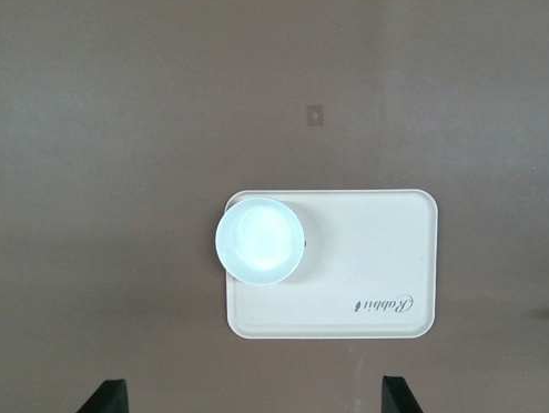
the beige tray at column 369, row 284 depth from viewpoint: 62.9 cm
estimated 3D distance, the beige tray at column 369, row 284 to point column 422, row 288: 7.8 cm
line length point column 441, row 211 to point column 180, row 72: 42.5 cm
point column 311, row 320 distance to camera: 63.5 cm
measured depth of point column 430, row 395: 63.8 cm
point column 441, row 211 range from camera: 61.9 cm
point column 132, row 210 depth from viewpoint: 63.4 cm
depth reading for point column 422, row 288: 62.6 cm
